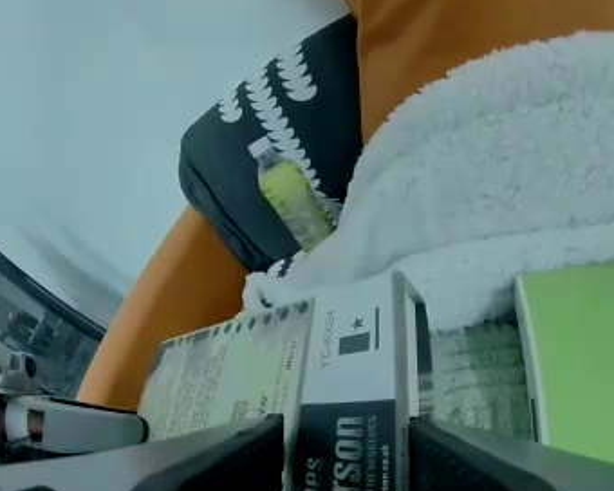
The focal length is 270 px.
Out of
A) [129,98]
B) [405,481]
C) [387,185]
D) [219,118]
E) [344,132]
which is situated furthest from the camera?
[129,98]

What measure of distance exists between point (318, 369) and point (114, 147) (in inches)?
30.21

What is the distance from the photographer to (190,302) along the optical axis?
460 mm

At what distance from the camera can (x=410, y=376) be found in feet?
0.313

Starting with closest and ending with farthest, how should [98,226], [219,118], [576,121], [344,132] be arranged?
1. [576,121]
2. [344,132]
3. [219,118]
4. [98,226]

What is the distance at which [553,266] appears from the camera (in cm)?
13.9

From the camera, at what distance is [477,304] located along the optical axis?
0.569 ft

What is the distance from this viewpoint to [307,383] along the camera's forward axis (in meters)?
0.109

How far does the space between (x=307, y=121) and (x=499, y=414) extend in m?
0.424

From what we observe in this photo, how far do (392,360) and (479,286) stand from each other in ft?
0.381

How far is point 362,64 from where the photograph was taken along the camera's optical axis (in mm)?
257

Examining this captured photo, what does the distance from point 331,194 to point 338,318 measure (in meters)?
0.355

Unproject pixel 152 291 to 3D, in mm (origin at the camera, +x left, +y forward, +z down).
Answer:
(257, 423, 70)

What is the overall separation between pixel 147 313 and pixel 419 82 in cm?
46.2

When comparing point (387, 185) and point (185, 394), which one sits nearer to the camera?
point (185, 394)

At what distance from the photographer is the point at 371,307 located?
0.112 meters

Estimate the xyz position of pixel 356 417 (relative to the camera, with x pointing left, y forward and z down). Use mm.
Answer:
(-18, 92, 68)

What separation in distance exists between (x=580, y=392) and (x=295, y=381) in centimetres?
15.8

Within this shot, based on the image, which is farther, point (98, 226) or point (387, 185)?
point (98, 226)

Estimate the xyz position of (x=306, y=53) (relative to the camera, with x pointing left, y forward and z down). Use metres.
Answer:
(0.008, 0.366, -0.282)

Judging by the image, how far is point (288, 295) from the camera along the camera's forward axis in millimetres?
307

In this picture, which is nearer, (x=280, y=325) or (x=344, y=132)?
(x=280, y=325)

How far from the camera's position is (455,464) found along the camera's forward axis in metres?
0.058
